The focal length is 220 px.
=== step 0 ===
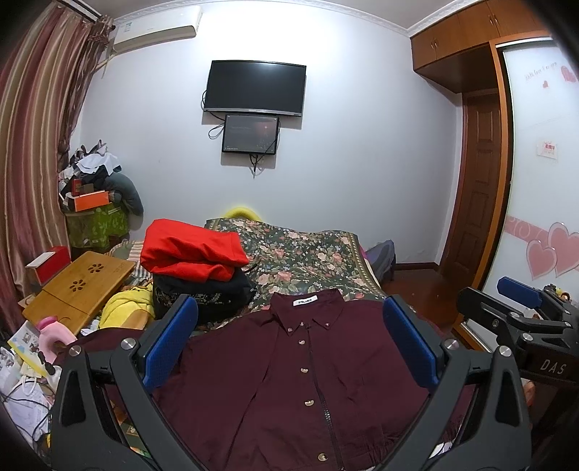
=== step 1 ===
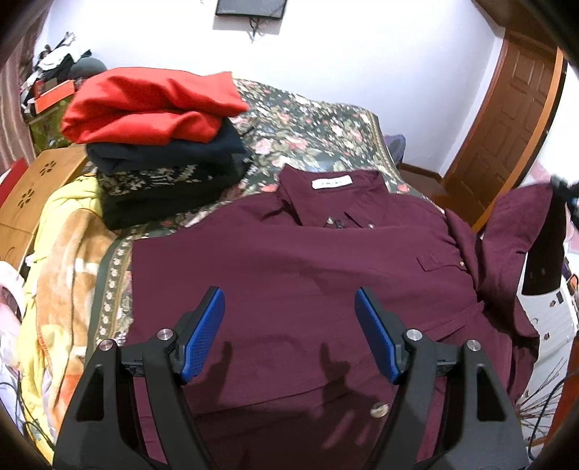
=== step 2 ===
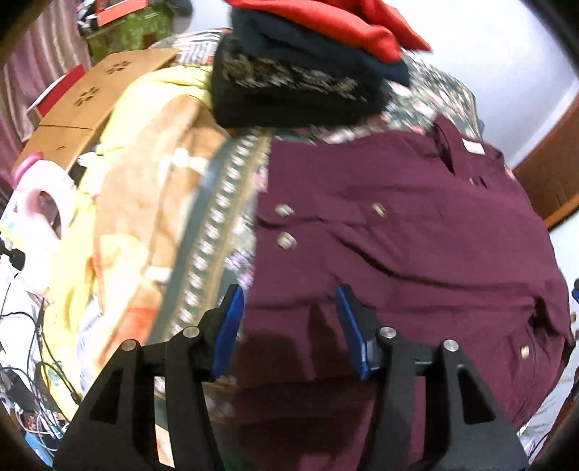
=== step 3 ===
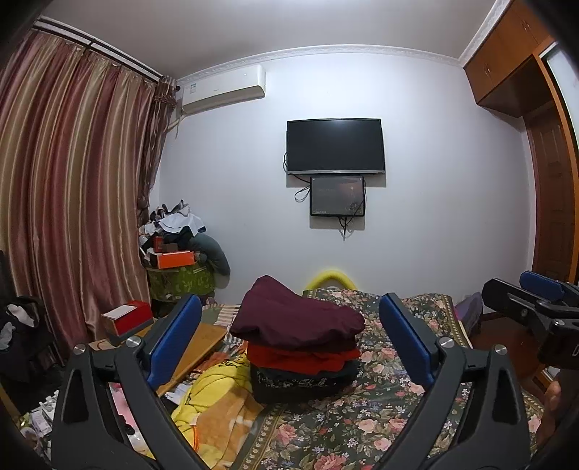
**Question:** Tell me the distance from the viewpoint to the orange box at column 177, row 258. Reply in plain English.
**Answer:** From where the picture was taken, the orange box at column 177, row 258 is about 1.42 m away.

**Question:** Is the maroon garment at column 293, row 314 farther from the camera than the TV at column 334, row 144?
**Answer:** Nope

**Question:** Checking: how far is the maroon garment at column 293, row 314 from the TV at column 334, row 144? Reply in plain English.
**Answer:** The actual distance between the maroon garment at column 293, row 314 and the TV at column 334, row 144 is close to 1.41 m.

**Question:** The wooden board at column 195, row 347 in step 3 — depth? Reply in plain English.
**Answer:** The camera is separated from the wooden board at column 195, row 347 in step 3 by 0.72 m.

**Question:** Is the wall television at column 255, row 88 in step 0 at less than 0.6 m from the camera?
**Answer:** Nope

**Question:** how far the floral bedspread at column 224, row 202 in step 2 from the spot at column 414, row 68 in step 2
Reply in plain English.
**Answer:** The real-world distance between the floral bedspread at column 224, row 202 in step 2 and the spot at column 414, row 68 in step 2 is approximately 0.71 m.

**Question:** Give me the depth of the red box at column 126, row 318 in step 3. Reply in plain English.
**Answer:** The photo places the red box at column 126, row 318 in step 3 at a depth of 0.82 m.

